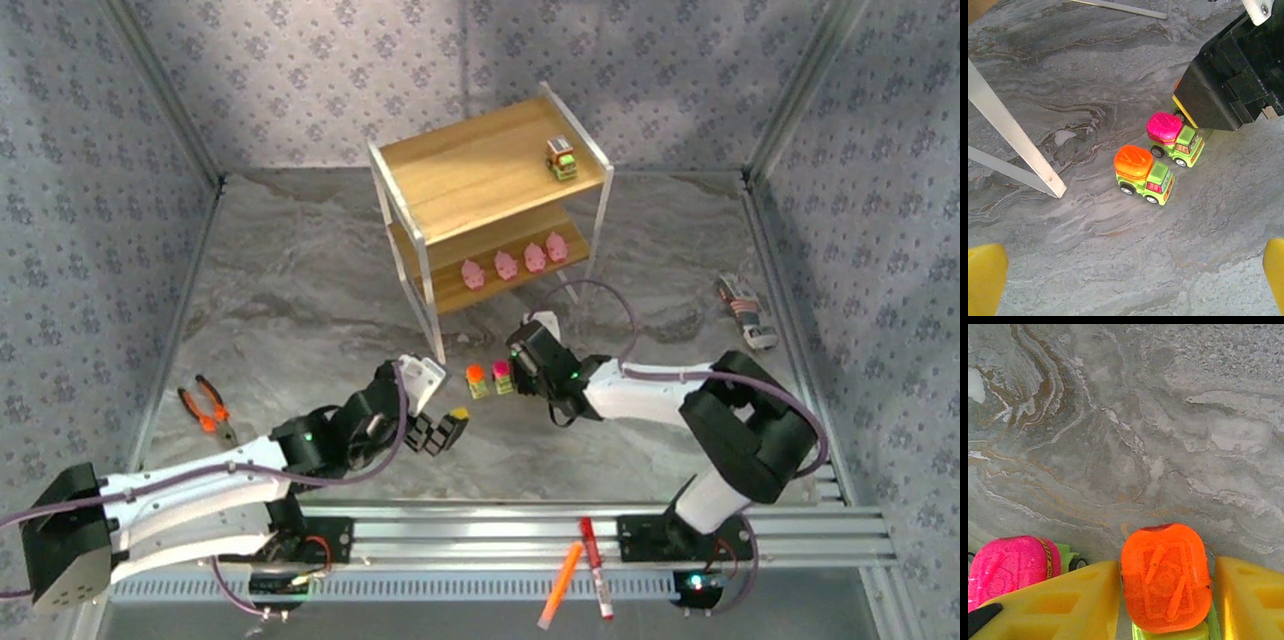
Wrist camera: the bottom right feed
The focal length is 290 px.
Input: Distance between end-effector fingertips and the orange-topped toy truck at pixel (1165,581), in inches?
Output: ~0.6 in
